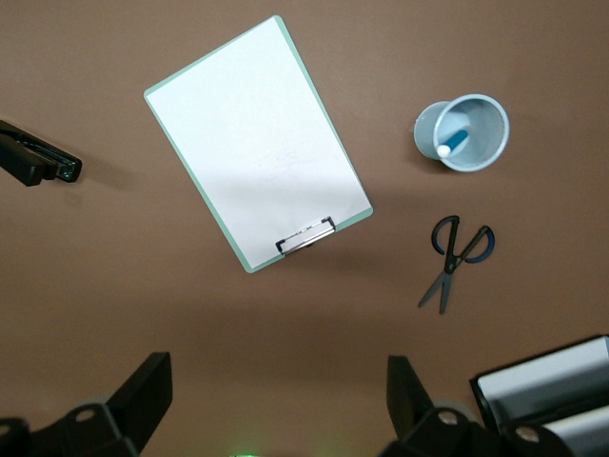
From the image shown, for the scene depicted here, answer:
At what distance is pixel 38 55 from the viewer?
20.23 inches

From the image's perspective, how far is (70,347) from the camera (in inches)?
24.88

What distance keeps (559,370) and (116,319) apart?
742 millimetres

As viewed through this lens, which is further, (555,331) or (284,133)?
(555,331)

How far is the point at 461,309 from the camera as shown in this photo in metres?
0.60

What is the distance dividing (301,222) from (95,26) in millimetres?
396

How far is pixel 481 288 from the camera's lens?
591 mm

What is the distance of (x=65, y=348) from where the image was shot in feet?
2.08

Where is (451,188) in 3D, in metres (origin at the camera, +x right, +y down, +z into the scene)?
(0.218, -0.062, 0.552)

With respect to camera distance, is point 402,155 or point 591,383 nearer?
point 402,155

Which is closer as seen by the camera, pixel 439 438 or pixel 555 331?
pixel 439 438

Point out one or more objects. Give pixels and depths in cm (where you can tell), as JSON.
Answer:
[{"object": "marker", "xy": [456, 143]}, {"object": "cup", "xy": [493, 143], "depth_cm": 45.8}]

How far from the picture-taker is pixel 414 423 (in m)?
0.11

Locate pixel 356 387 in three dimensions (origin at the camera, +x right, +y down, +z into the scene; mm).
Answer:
(87, 274, 640)

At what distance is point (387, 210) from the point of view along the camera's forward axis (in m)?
0.56

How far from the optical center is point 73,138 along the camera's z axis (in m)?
0.54

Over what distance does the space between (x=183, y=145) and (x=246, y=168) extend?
9.9 centimetres

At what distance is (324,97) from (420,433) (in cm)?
48.8
